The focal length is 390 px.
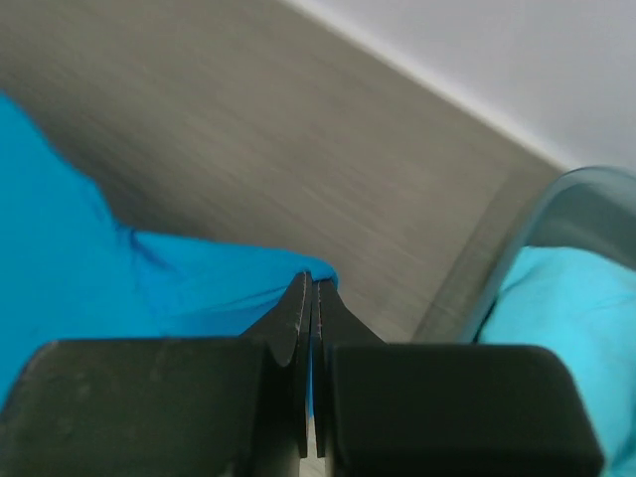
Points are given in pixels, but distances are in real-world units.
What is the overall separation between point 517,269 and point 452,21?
0.27m

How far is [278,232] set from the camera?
1.432 feet

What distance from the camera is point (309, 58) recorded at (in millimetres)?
493

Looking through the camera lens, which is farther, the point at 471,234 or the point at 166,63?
the point at 166,63

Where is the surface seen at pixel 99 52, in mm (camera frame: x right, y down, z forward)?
(-277, -234, 485)

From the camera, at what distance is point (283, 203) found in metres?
0.45

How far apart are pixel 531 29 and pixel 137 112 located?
43.5 cm

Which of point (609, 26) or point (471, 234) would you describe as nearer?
point (609, 26)

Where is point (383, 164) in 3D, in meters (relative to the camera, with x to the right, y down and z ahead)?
(0.075, -0.087, 0.460)

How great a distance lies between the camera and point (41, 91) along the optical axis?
0.47 meters

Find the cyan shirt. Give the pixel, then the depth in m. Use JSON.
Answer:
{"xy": [566, 298], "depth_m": 0.371}

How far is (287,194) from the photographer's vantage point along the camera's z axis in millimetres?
447

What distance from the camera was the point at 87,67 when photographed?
0.48m

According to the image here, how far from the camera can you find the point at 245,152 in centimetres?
45.8

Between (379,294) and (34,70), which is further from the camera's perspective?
(34,70)

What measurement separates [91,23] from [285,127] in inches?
11.48

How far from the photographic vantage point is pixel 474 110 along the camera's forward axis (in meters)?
0.48

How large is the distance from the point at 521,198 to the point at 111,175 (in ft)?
1.57
